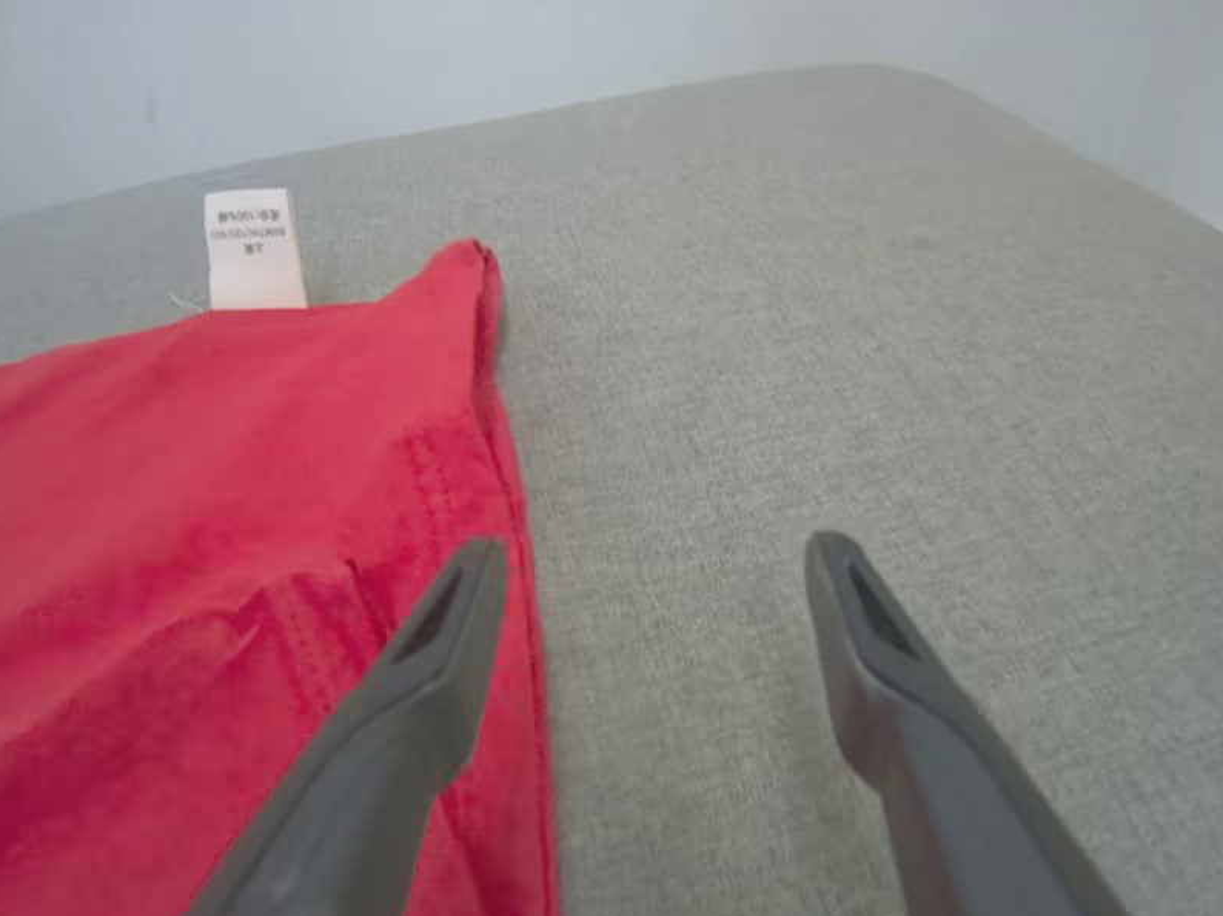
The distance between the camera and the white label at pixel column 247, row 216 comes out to 0.202 metres.
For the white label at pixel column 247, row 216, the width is 0.024 metres.
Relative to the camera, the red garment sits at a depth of 0.156 metres.
